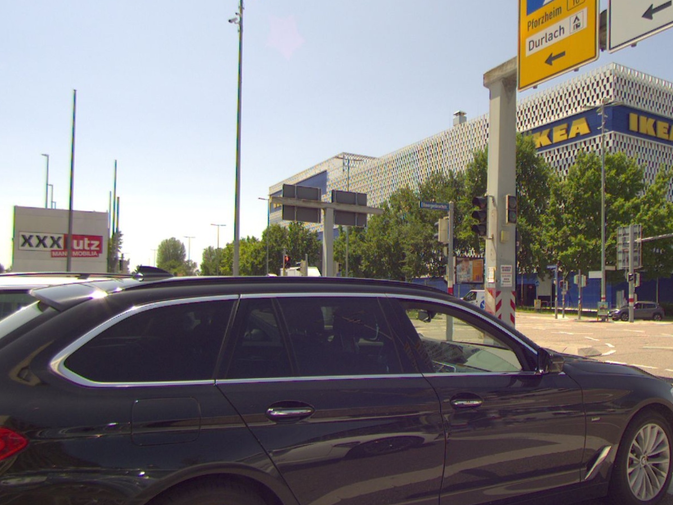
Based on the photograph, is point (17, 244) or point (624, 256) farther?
point (624, 256)

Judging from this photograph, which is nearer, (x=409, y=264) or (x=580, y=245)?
(x=580, y=245)

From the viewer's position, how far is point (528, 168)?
6159 cm

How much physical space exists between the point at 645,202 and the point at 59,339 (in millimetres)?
57006

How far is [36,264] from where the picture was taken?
3364 centimetres

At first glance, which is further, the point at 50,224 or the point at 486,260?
the point at 50,224

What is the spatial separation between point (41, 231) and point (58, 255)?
1596mm

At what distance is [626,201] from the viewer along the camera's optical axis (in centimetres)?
4805

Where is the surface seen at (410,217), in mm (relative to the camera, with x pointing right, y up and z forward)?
(10470, 4617, 77763)

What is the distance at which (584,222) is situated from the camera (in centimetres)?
5089

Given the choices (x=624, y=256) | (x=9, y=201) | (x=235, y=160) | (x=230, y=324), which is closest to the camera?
(x=230, y=324)

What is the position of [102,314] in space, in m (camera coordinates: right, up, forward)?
(-0.95, -0.24, 2.29)

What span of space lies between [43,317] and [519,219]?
190ft

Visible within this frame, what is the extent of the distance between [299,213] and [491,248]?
1802 cm

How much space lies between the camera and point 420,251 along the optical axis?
7139 cm

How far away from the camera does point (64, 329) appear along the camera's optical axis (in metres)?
2.15

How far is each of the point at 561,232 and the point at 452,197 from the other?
72.5 ft

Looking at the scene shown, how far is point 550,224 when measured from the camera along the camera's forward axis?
53.0m

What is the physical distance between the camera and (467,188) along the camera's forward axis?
2593 inches

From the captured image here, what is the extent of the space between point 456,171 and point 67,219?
2108 inches

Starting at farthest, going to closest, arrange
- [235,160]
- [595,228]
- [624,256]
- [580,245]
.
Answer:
1. [595,228]
2. [580,245]
3. [624,256]
4. [235,160]

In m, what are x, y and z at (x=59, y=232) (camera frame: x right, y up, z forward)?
(-16.49, 1.11, 34.13)

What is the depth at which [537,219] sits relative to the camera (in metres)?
62.1
